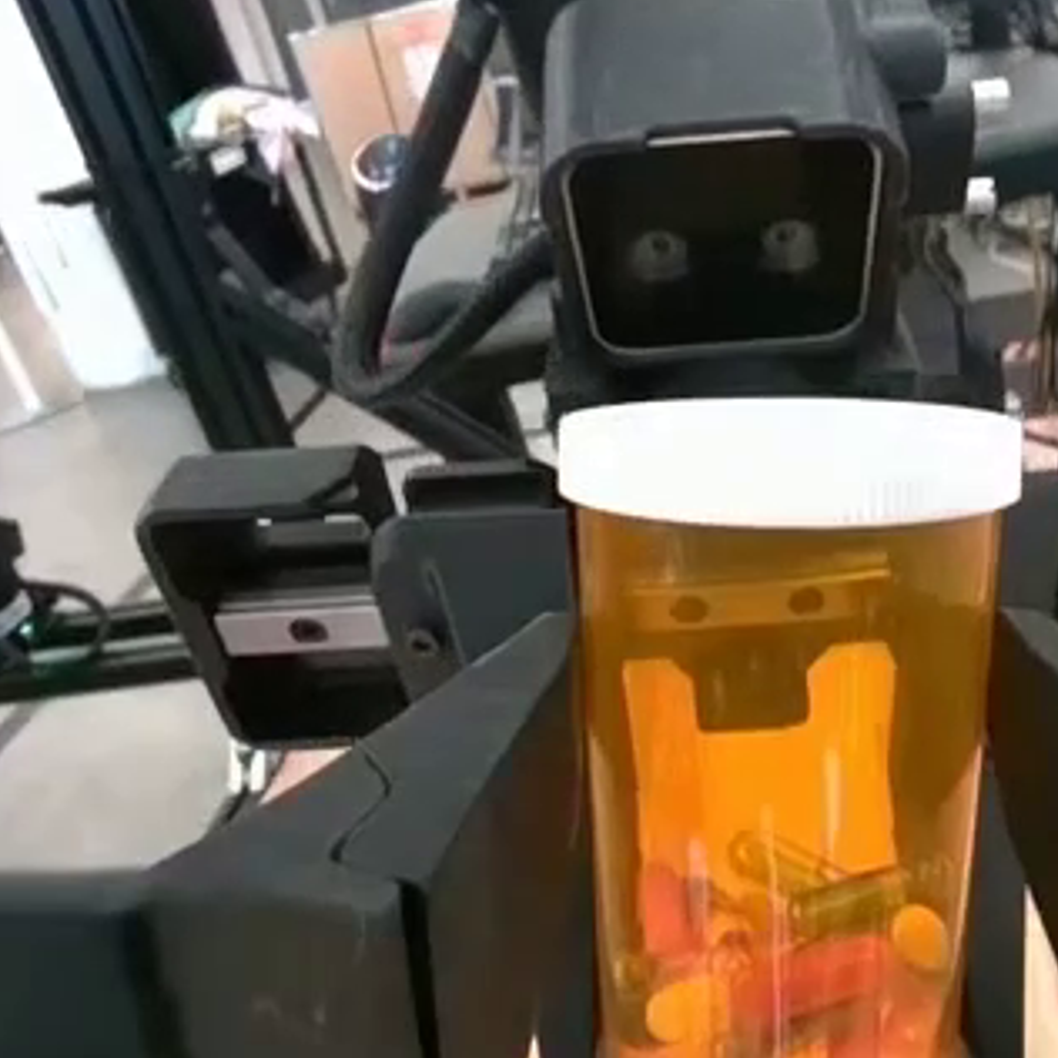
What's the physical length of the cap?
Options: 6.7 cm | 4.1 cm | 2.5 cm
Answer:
4.1 cm
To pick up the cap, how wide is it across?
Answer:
1.1 cm
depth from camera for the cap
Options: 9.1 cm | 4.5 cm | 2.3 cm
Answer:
9.1 cm
